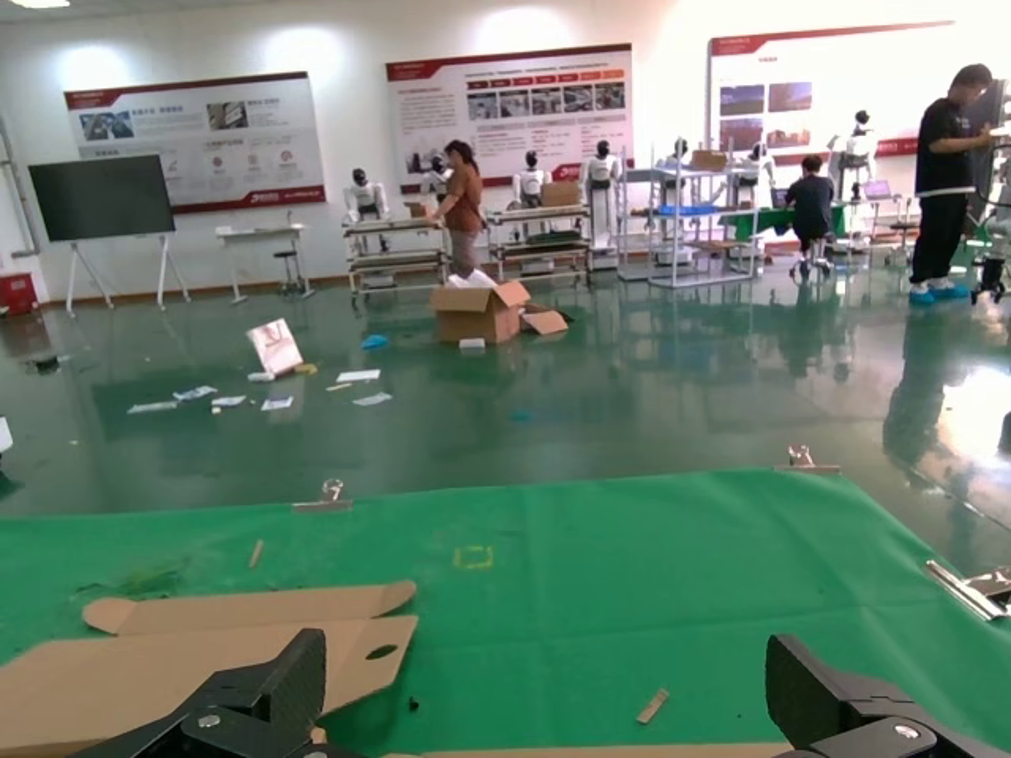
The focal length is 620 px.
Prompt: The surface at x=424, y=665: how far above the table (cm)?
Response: 0.0 centimetres

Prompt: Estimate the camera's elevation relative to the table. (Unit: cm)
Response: 34.1 centimetres

